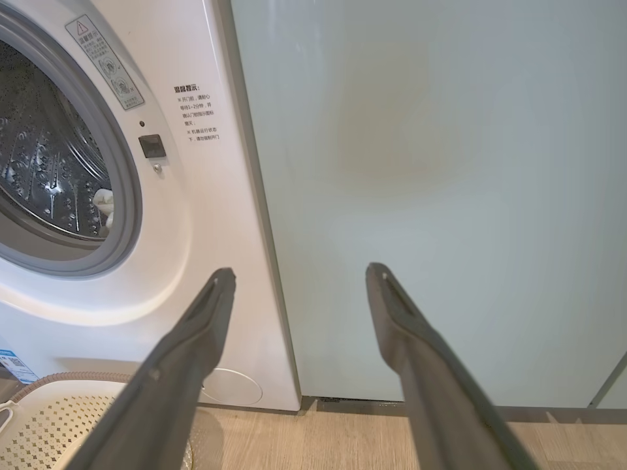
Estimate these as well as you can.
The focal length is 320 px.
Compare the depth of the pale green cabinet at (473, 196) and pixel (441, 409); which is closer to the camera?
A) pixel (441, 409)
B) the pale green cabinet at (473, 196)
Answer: A)
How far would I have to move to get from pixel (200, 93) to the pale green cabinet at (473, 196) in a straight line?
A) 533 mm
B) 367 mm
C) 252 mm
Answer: C)
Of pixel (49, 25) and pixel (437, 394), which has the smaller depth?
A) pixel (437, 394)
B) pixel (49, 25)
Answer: A)
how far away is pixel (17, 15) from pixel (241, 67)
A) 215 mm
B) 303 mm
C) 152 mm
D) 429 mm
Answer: A)
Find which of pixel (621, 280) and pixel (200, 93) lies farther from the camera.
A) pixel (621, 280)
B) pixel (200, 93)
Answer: A)
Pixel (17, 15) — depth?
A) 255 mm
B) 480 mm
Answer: A)
